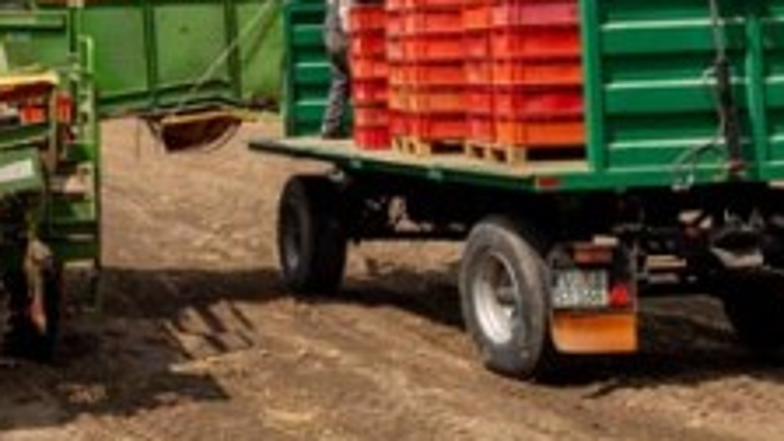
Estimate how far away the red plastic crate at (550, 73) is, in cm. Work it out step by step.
Edge pixels: (519, 73), (584, 73)
Real size ~ 32.9 cm
Size in pixels = 584 - 519 = 65 px
Focal length ~ 1560 px
Depth = focal length * real size / size in pixels = 1560 * 32.9 / 65 = 789.6 cm
